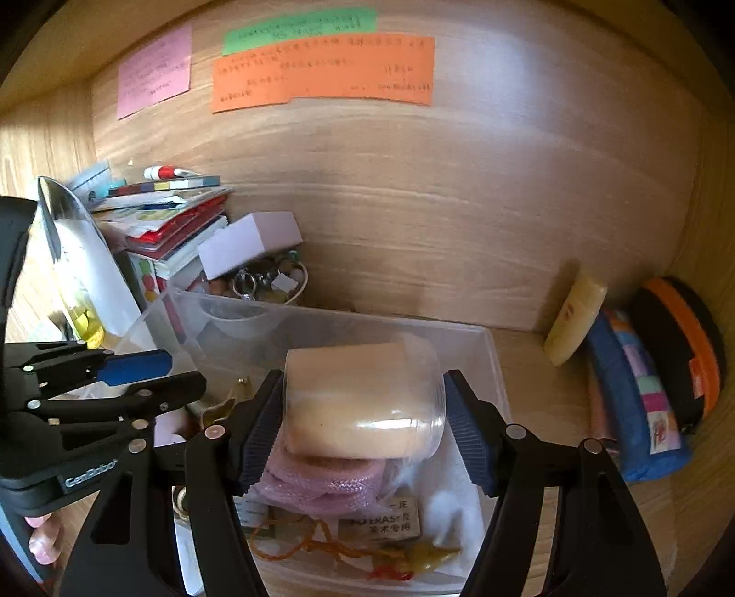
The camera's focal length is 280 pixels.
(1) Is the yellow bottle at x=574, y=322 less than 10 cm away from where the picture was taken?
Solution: nope
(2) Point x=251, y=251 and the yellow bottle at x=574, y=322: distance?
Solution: roughly 28.9 cm
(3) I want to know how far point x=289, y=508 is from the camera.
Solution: Close to 10.0 cm.
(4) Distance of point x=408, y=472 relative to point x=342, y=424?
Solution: Close to 5.2 cm.
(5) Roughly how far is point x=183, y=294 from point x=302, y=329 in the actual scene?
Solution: Best guess: 10.6 cm.
